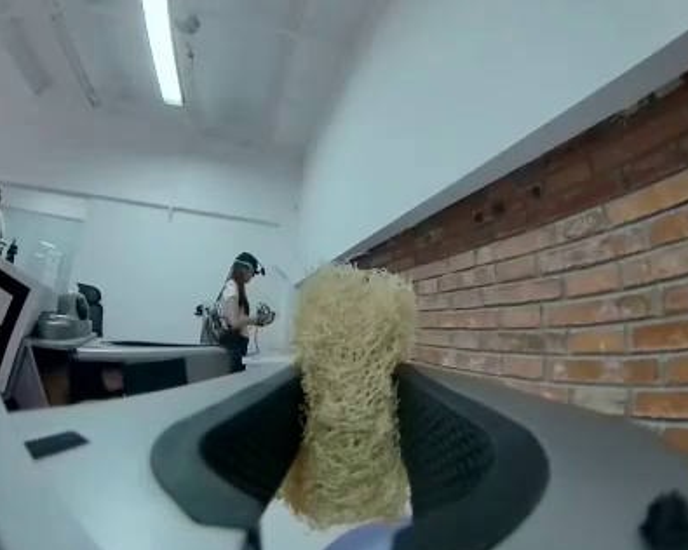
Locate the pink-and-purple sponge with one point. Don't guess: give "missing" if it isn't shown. missing
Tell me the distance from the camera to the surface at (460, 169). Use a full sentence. In camera coordinates, the surface at (460, 169) has a depth of 0.60 metres.
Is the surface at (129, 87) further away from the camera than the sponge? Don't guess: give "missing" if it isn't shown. yes
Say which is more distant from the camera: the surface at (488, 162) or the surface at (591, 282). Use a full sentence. In this photo, of the surface at (488, 162) and the surface at (591, 282), the more distant one is the surface at (488, 162).
